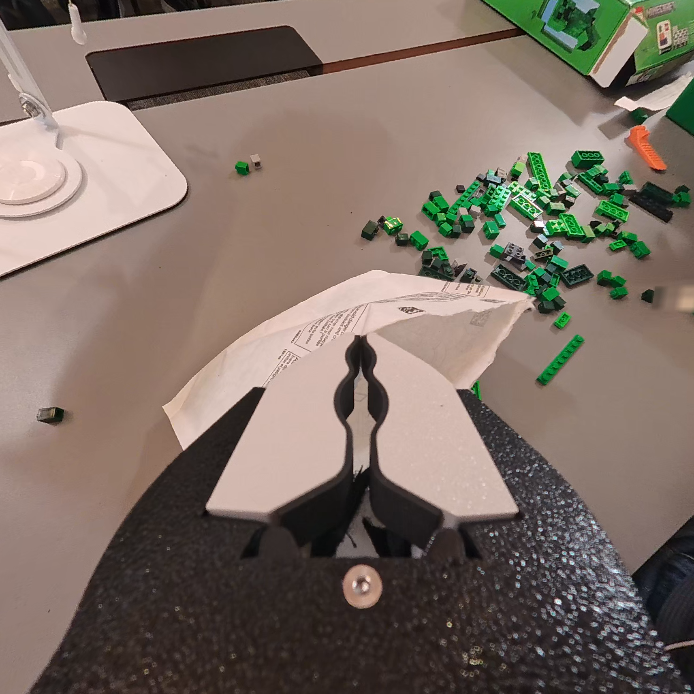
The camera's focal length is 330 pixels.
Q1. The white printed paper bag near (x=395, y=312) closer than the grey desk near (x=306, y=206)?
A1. yes

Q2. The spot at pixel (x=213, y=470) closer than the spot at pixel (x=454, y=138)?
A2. yes

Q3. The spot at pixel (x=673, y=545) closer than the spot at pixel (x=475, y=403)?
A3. no

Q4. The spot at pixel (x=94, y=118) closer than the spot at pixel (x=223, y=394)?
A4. no

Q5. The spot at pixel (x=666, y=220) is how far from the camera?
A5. 14.1 inches

